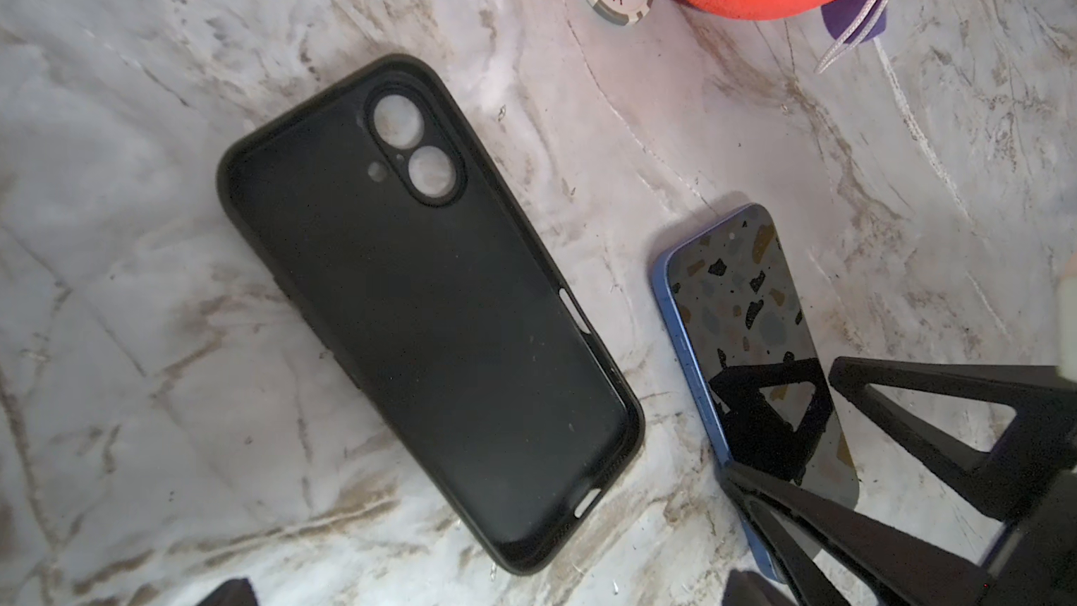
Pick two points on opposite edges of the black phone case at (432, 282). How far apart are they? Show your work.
Physical span ≈ 15.2 cm
Edge pixels: (303, 104), (587, 495)
Apparent span = sqrt((587 - 303)^2 + (495 - 104)^2) = 483 px
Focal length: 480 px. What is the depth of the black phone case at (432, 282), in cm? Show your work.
Depth = focal length * physical span / apparent span = 480 * 15.2 / 483 = 15.1 cm
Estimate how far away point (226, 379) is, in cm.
13.0
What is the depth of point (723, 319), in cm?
19.9
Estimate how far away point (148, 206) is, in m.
0.12
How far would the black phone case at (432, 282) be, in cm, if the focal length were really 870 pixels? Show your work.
Depth = focal length * physical span / apparent span = 870 * 15.2 / 483 = 27.4 cm
